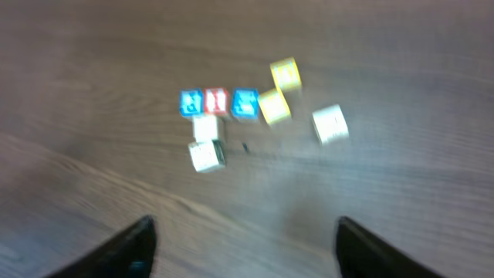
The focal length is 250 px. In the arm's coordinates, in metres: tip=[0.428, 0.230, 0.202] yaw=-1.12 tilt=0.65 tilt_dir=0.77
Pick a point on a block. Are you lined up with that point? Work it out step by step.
Block: at (329, 124)
Going straight down, the gripper lands at: (287, 200)
Error right in the image ≈ 0.051 m
Error up in the image ≈ 0.082 m
Image right, in the arm's axes = (cos(yaw), sin(yaw)) = (cos(-1.12), sin(-1.12)) = (0.436, -0.900)
Image up, in the arm's axes = (-sin(yaw), cos(yaw)) = (0.900, 0.436)
Move = error right · image right + error up · image up = 0.051 · (0.436, -0.900) + 0.082 · (0.900, 0.436) = (0.096, -0.010) m
Target = tip + move = (0.428, 0.230) + (0.096, -0.010) = (0.524, 0.220) m
Distance to move = √(0.096² + (-0.010)²) = 0.097 m
Lined up (within 0.02 m)? 0.097 ≥ 0.02, so no
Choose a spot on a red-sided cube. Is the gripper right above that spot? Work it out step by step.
Red-sided cube: at (217, 96)
Going straight down, the gripper lands at: (287, 200)
Error right in the image ≈ -0.081 m
Error up in the image ≈ 0.125 m
Image right, in the arm's axes = (cos(yaw), sin(yaw)) = (cos(-1.12), sin(-1.12)) = (0.436, -0.900)
Image up, in the arm's axes = (-sin(yaw), cos(yaw)) = (0.900, 0.436)
Move = error right · image right + error up · image up = -0.081 · (0.436, -0.900) + 0.125 · (0.900, 0.436) = (0.077, 0.127) m
Target = tip + move = (0.428, 0.230) + (0.077, 0.127) = (0.505, 0.357) m
Distance to move = √(0.077² + 0.127²) = 0.149 m
Lined up (within 0.02 m)? 0.149 ≥ 0.02, so no
